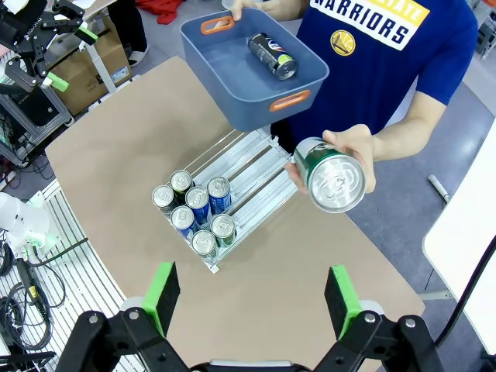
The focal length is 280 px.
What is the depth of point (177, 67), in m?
0.911
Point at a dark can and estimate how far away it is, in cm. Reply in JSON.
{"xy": [267, 50], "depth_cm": 45.6}
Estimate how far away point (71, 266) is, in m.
0.787
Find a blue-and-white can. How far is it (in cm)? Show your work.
Location: (197, 195)
Endpoints: (189, 207), (209, 204)
Span in the image = sqrt((209 - 189)**2 + (207 - 204)**2) = 20 px
True span ~ 4.3 cm
Depth = focal length * true span / span in the image = 280 * 4.3 / 20 = 60.2 cm
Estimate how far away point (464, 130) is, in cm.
200.9
